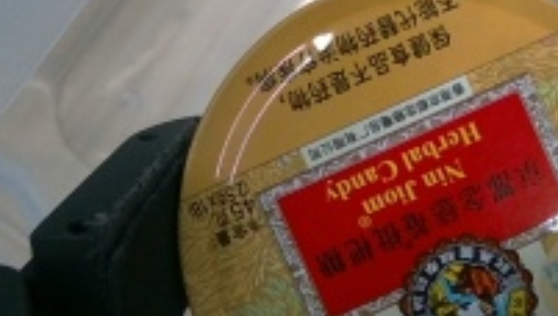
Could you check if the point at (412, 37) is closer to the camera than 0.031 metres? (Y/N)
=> N
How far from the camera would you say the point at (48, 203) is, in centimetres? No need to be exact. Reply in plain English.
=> Looking through the camera, the point at (48, 203) is about 24 centimetres away.
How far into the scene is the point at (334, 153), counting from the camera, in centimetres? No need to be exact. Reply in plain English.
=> The z-distance from the camera to the point at (334, 153) is 8 centimetres.
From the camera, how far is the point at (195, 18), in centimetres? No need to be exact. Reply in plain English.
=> The range from the camera to the point at (195, 18) is 24 centimetres.
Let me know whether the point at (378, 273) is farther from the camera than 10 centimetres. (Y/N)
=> N
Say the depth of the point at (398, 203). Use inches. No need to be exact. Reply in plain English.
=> The point at (398, 203) has a depth from the camera of 3 inches.
